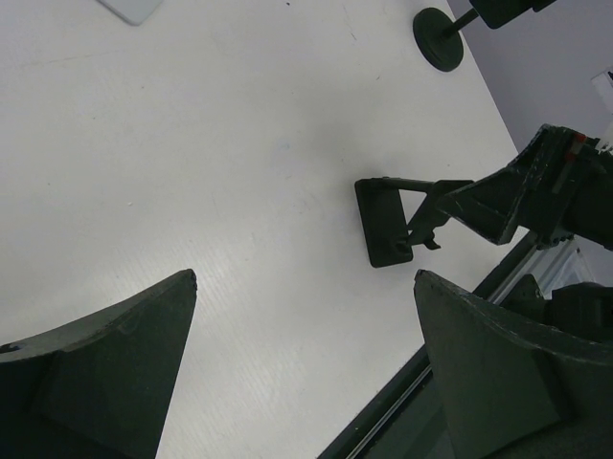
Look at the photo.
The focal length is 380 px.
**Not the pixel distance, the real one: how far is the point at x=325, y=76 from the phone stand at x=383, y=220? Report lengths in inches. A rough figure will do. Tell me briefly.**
Around 8 inches, point to point.

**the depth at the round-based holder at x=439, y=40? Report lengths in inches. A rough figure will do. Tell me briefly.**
Depth: 25 inches.

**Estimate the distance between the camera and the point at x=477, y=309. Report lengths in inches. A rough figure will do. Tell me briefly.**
Estimated at 4 inches.

